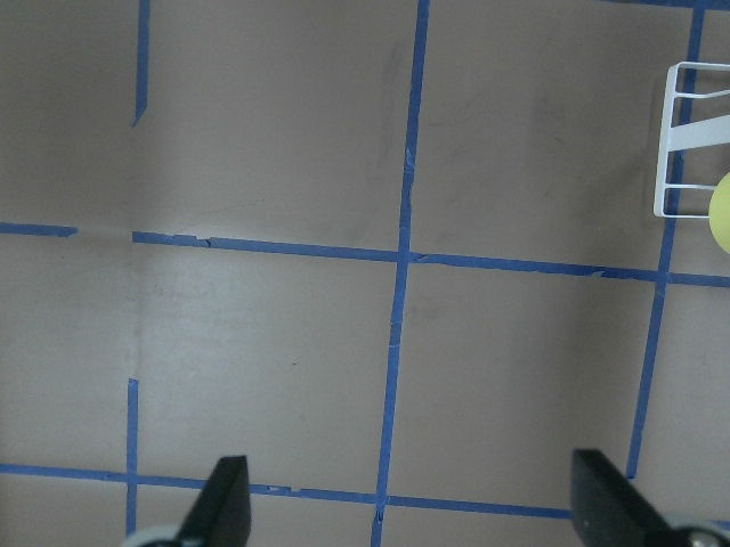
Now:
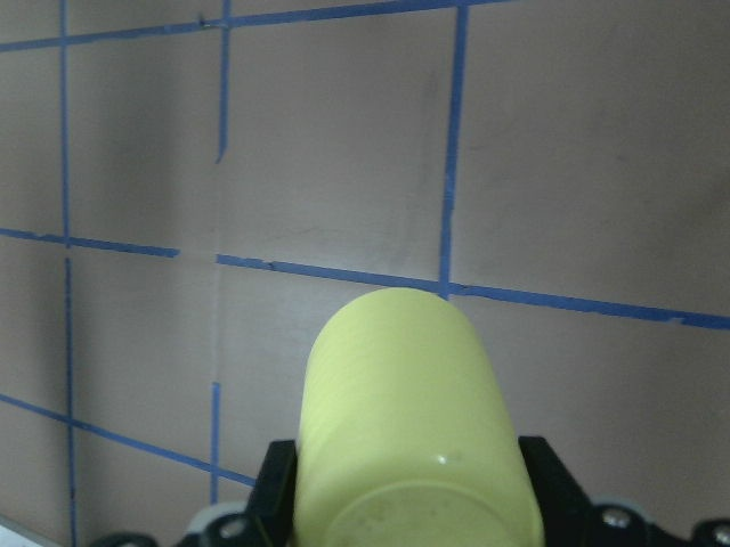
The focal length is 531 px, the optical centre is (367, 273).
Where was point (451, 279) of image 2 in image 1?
[410, 249]
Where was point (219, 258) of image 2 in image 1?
[136, 235]
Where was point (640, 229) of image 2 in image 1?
[572, 201]
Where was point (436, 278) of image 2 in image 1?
[396, 248]
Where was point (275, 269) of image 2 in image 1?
[212, 246]
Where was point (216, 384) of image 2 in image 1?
[133, 380]
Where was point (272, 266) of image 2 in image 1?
[208, 242]
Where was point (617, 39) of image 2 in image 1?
[557, 37]
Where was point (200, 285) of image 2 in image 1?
[107, 268]
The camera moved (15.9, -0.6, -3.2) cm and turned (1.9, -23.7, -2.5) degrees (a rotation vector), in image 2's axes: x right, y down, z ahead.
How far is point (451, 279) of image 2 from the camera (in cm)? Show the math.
Same point in image 1: (410, 249)
Lens distortion: small
With the camera's turn undone = (410, 249) rotated by (-1.9, 23.7, 2.5) degrees = (654, 272)
Disparity in x = 654 - 451 = 203 px
Pixels from centre = 654 - 367 = 287 px
Depth = (focal length × move right - pixels from centre × move ahead) / disparity = (531 × 15.9 - 287 × (-3.2)) / 203 = (8442.9 - (-918.4)) / 203 = 9361.3 / 203 = 46.1 cm
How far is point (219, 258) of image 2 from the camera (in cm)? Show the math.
Same point in image 1: (136, 235)
Lens distortion: small
With the camera's turn undone = (136, 235) rotated by (-1.9, 23.7, 2.5) degrees = (370, 251)
Disparity in x = 370 - 219 = 151 px
Pixels from centre = 370 - 367 = 3 px
Depth = (focal length × move right - pixels from centre × move ahead) / disparity = (531 × 15.9 - 3 × (-3.2)) / 151 = (8442.9 - (-9.6)) / 151 = 8452.5 / 151 = 56.0 cm
